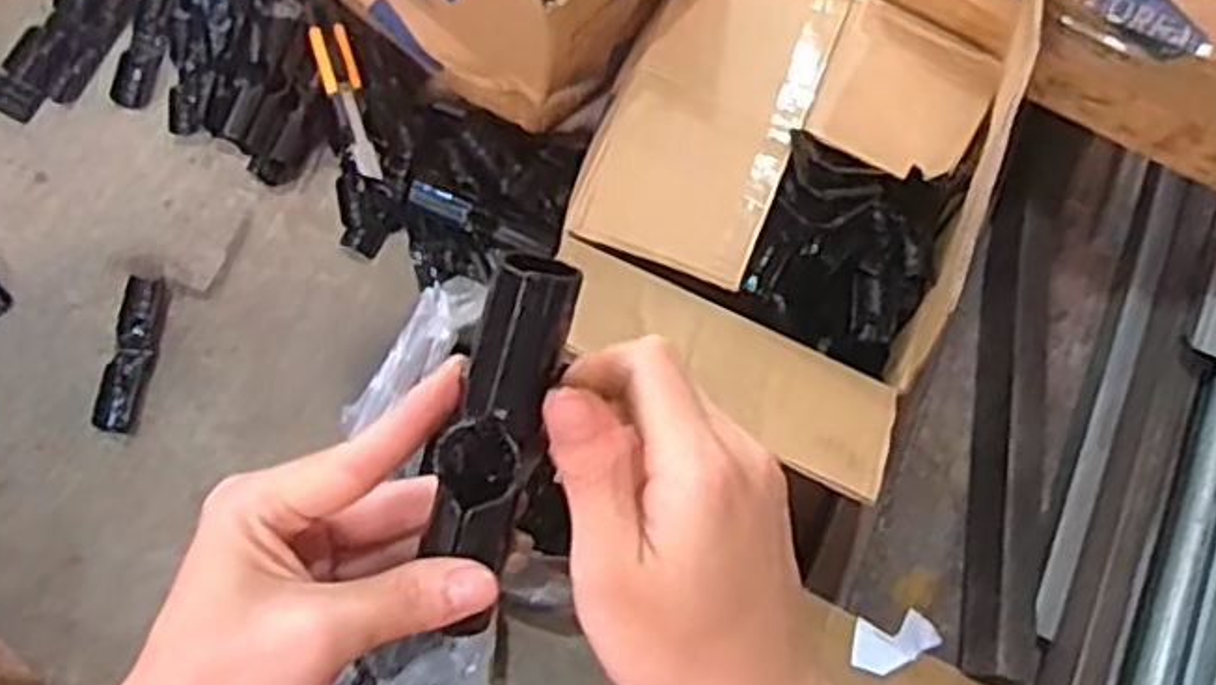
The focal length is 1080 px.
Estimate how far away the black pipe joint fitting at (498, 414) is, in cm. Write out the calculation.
Edges: (561, 261), (445, 557)
Actual size across the view ≈ 10.6 cm
Apparent size = √((561 − 445)² + (557 − 261)²) = 318 px
Depth = focal length × actual size ÷ apparent size = 1080 × 10.6 ÷ 318 = 36.0 cm
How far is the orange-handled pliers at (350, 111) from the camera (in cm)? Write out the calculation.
Edges: (333, 24), (375, 181)
Actual size across the view ≈ 14.0 cm
Apparent size = √((375 − 333)² + (181 − 24)²) = 163 px
Depth = focal length × actual size ÷ apparent size = 1080 × 14.0 ÷ 163 = 92.8 cm
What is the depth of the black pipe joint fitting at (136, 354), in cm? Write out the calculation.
Edges: (153, 277), (111, 433)
Actual size across the view ≈ 13.4 cm
Apparent size = √((153 − 111)² + (433 − 277)²) = 162 px
Depth = focal length × actual size ÷ apparent size = 1080 × 13.4 ÷ 162 = 89.3 cm
